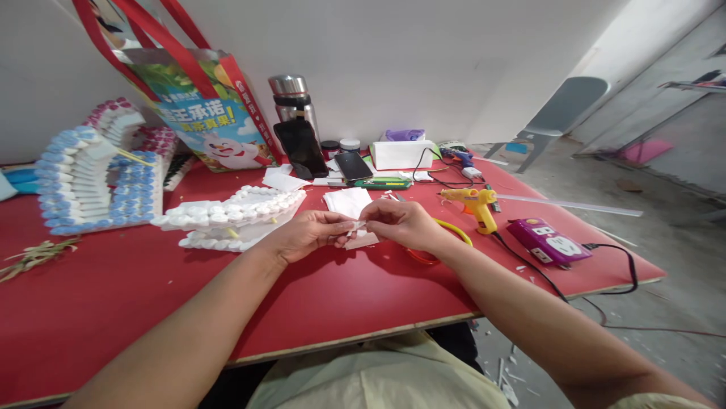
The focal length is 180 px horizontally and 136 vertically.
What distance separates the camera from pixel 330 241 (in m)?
0.28

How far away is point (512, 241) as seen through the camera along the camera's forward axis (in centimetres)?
31.7

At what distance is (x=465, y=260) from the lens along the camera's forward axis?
20.7cm

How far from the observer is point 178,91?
0.896ft

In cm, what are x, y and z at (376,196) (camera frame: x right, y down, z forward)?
(3.5, -2.4, 40.1)

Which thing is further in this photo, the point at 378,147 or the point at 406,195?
the point at 378,147

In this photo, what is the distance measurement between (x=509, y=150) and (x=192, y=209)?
2.92 metres

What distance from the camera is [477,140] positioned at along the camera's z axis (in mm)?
621

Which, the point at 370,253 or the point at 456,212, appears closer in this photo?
the point at 370,253

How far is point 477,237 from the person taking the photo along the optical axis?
1.044ft

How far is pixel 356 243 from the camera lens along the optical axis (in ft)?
0.97

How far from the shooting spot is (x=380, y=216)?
260 mm

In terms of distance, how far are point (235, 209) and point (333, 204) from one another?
163mm

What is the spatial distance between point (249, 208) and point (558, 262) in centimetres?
49.5

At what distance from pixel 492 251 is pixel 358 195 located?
0.907ft

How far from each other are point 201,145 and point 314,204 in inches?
11.46

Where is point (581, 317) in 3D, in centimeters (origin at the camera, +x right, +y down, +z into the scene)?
(22.9, 15.6, 18.3)

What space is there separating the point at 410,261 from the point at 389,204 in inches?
5.41

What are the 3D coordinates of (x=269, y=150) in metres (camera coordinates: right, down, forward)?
(-0.231, -0.182, 0.444)

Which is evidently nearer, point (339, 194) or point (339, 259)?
point (339, 259)

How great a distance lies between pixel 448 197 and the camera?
0.36 meters
